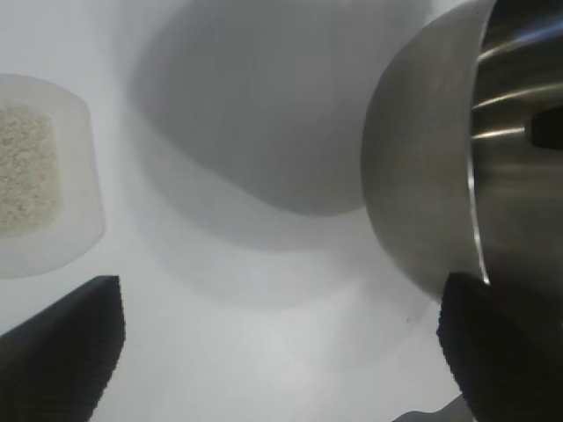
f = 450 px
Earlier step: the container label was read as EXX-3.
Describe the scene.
A shiny metal vessel is at the right, tilted so that its inside shows, and a translucent white container holding small pale grains is at the left. Both are over a plain white surface with soft shadows. Two dark gripper fingers reach in from the lower corners.
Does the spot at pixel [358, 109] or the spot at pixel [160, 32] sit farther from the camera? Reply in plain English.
The spot at pixel [358, 109] is farther.
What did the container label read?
EXX-3
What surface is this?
It is a plain, smooth white surface.
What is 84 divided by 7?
12
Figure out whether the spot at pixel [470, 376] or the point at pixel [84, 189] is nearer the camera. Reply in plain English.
Should be the spot at pixel [470, 376].
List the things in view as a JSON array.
["metal vessel", "translucent container", "pale grains", "dark gripper fingers", "white surface"]
